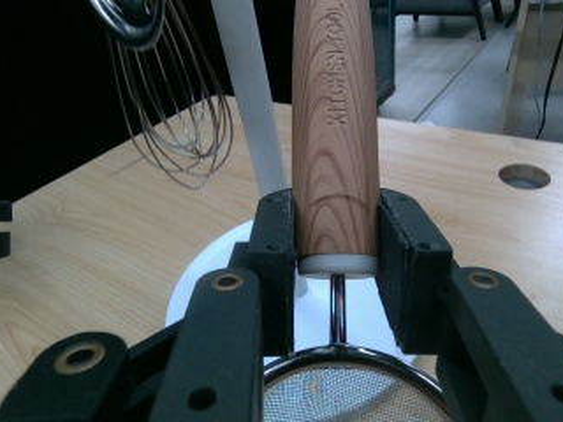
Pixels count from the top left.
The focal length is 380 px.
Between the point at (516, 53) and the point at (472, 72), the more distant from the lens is the point at (472, 72).
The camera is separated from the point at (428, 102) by 201.9 cm.
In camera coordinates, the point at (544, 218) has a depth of 32.5 cm.
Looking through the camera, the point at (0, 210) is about 42.7 cm away.
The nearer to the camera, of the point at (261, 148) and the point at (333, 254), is the point at (333, 254).
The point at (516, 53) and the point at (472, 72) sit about 107.2 cm from each other.
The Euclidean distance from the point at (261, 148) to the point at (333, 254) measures 14.5 cm.
